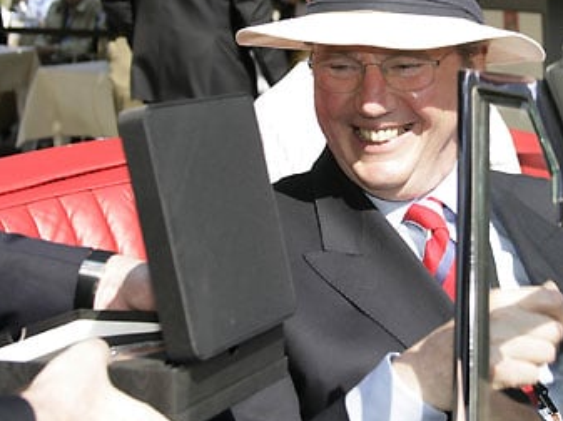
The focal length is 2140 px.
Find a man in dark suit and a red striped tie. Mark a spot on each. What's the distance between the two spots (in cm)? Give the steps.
Man in dark suit: at (405, 278), depth ≈ 222.2 cm
Red striped tie: at (435, 243), depth ≈ 231.0 cm
Difference in the image plane ≈ 4.5 cm
Depth difference = 231.0 − 222.2 = 8.8 cm
Distance = √(difference in the image plane² + depth difference²) = √(4.5² + 8.8²) = 9.9 cm
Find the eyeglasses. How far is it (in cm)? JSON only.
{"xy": [390, 71], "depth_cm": 241.7}
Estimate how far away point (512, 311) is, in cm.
188.2
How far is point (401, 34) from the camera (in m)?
2.399
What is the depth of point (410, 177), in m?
2.381
